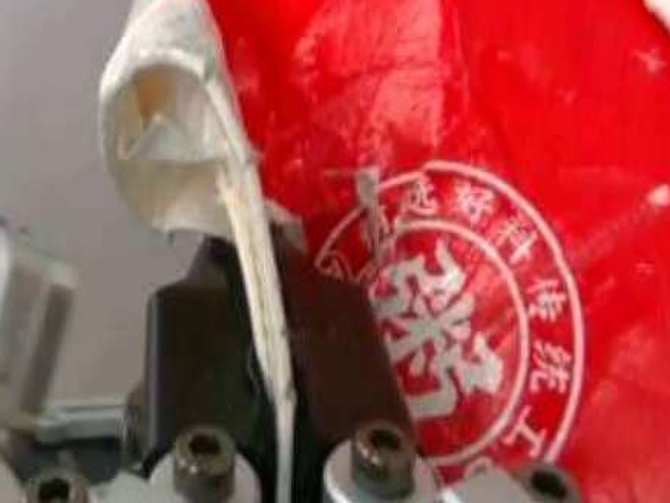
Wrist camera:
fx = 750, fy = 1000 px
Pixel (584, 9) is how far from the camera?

approx. 0.148 m

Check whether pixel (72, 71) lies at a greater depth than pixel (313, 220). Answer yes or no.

yes

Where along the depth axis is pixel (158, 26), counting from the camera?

approx. 0.112 m

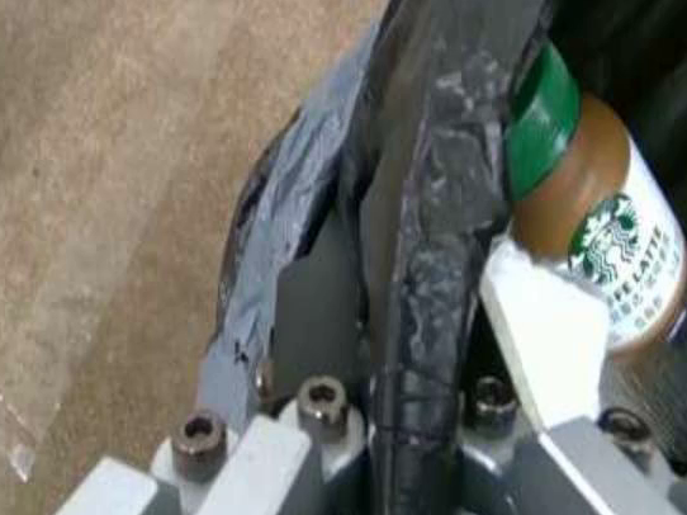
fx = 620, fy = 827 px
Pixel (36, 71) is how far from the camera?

approx. 0.486 m

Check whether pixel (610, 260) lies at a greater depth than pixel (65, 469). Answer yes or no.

no

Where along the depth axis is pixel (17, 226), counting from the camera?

approx. 0.440 m

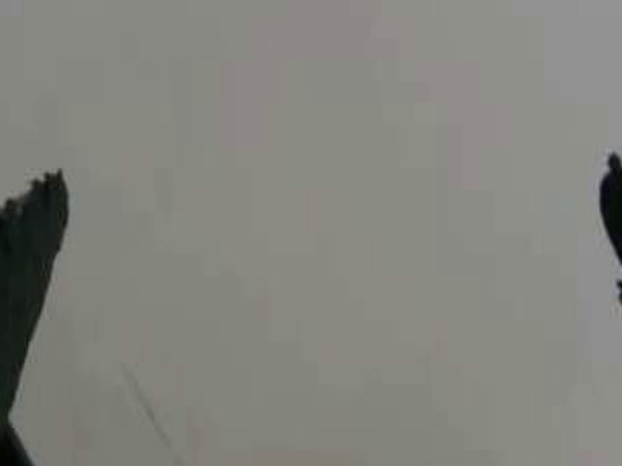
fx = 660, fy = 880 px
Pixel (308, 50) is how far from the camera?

approx. 0.665 m

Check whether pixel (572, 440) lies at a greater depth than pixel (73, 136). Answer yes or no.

no

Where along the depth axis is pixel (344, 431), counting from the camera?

approx. 0.667 m

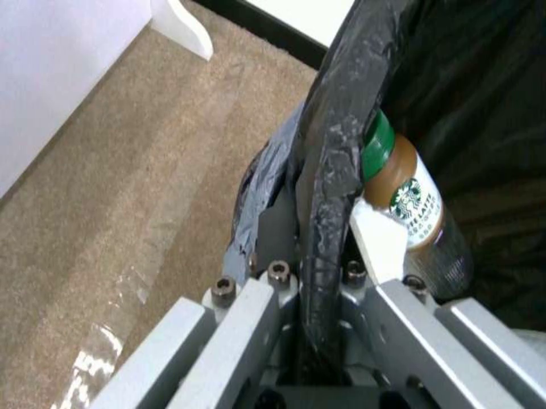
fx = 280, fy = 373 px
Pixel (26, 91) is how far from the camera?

approx. 0.383 m

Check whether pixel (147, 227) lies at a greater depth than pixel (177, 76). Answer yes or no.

no

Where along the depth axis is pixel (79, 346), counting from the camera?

approx. 0.372 m

